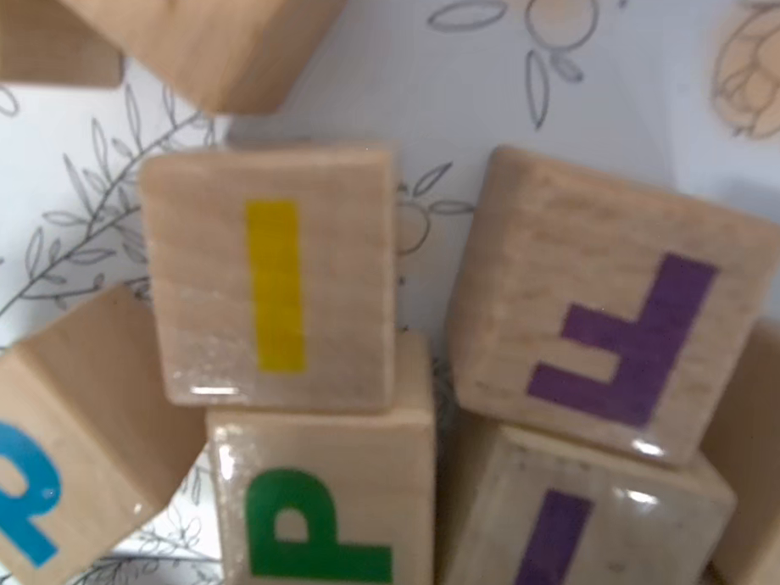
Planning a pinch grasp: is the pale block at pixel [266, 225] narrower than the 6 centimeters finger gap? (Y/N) Y
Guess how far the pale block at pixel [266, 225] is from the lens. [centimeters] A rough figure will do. That's 6 centimeters.
